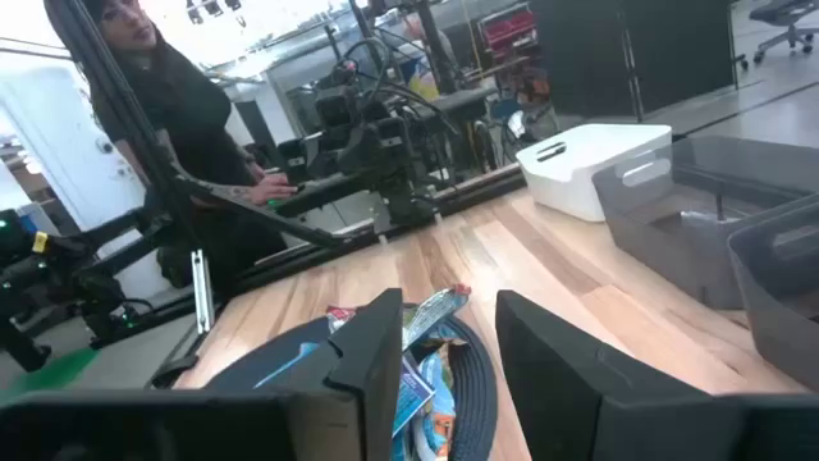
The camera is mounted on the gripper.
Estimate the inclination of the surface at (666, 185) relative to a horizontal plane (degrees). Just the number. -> 76
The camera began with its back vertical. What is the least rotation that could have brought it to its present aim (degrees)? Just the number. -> 19
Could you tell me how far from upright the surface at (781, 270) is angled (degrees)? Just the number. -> 16
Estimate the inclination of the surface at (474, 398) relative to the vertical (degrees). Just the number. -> 88
